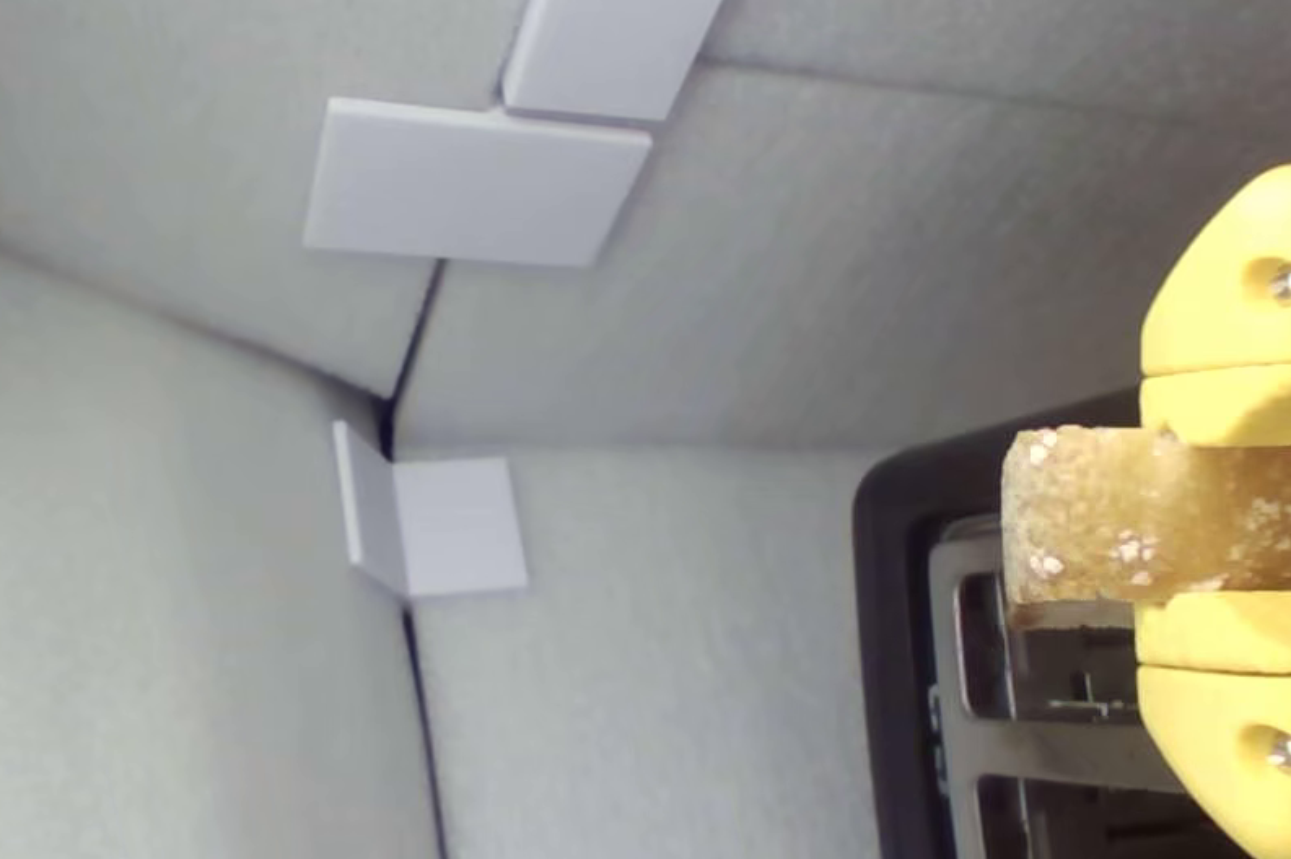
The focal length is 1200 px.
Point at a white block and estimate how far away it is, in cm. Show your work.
Position in the image: (453, 184)
Edges: (316, 172), (626, 198)
Size in the image = √((626 - 316)² + (198 - 172)²) = 311 px
Physical size ≈ 12.9 cm
Distance = focal length × physical size / size in the image = 1200 × 12.9 / 311 = 49.8 cm
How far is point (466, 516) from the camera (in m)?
0.631
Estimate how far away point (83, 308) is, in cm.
47.5
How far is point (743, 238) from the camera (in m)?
0.547
